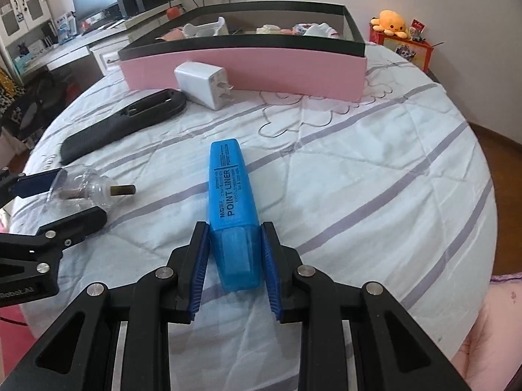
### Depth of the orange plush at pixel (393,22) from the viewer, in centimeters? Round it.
about 70 centimeters

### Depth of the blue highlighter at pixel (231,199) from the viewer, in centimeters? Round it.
about 12 centimeters

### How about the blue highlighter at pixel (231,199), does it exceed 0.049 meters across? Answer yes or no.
no

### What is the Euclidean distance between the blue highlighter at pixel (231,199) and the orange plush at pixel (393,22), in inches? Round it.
about 46 inches

